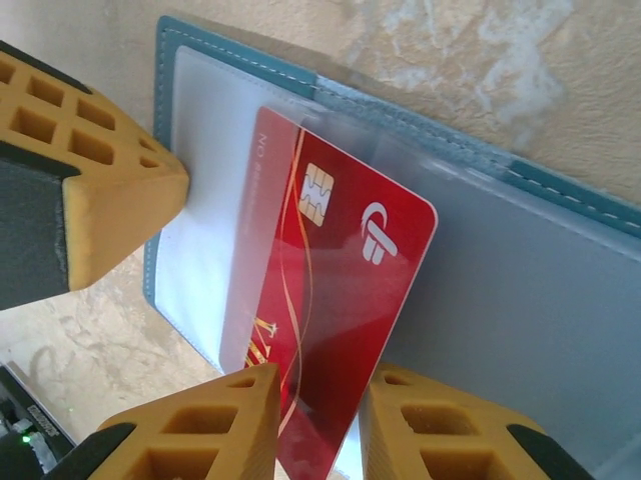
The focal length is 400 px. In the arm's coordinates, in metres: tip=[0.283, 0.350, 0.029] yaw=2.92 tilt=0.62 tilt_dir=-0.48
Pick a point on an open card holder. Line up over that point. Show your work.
Open card holder: pixel (230, 50)
Spot straight below the gripper: (321, 379)
Error right in the picture: about -0.036 m
Error up in the picture: about 0.076 m
Picture right, in the arm's axes = (cos(yaw), sin(yaw)) = (cos(2.92), sin(2.92)) = (-0.976, 0.220)
Picture up, in the arm's axes = (-sin(yaw), cos(yaw)) = (-0.220, -0.976)
Move = error right * picture right + error up * picture up = -0.036 * (-0.976, 0.220) + 0.076 * (-0.220, -0.976) = (0.018, -0.082) m
New position = tip + move = (0.283, 0.350) + (0.018, -0.082) = (0.301, 0.268) m
Distance to move = sqrt(0.018^2 + (-0.082)^2) = 0.084 m
Lined up before the move (within 0.02 m)? 0.084 >= 0.02, so no
